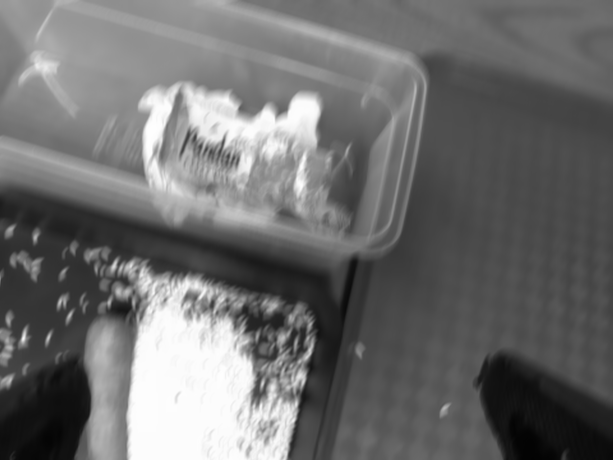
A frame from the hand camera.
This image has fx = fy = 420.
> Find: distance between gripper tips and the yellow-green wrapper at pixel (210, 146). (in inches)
Around 8.3 in
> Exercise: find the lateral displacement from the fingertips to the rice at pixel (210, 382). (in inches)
Left by 1.9 in
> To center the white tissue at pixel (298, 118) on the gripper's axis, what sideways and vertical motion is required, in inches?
Right by 0.5 in and up by 0.5 in
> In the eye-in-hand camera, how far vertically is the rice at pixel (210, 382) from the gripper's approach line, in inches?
Down by 5.4 in
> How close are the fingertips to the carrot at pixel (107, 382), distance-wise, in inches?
Around 7.7 in
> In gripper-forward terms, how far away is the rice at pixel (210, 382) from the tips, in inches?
Around 5.1 in
